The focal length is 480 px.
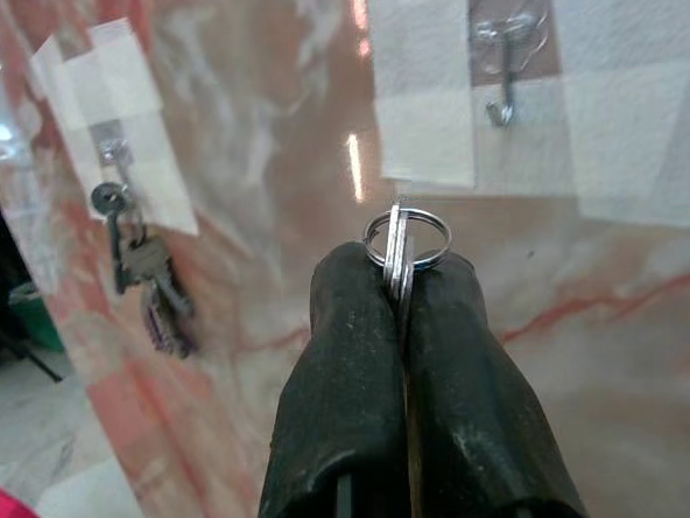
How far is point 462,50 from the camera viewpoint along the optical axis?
136mm

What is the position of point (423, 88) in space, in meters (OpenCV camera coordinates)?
(0.025, -0.055, 0.147)

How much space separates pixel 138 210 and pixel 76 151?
2.49 inches

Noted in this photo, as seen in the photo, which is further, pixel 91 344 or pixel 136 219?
pixel 91 344

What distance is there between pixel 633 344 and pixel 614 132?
2.63 inches

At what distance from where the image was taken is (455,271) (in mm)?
87

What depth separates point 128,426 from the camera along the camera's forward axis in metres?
0.421

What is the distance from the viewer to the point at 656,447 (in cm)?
15.2

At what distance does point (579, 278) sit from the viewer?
14.4cm

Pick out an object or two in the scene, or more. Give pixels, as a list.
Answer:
- silver key ring (408, 237)

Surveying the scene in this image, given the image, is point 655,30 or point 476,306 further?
point 655,30

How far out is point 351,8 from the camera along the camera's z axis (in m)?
0.150

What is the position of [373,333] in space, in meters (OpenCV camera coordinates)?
(0.004, 0.011, 0.069)

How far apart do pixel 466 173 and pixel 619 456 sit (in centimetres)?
11.4

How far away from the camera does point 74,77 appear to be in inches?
9.94

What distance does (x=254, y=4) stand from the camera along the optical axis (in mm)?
170

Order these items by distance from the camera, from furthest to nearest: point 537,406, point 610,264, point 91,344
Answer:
point 91,344
point 610,264
point 537,406

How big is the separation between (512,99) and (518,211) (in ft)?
0.113
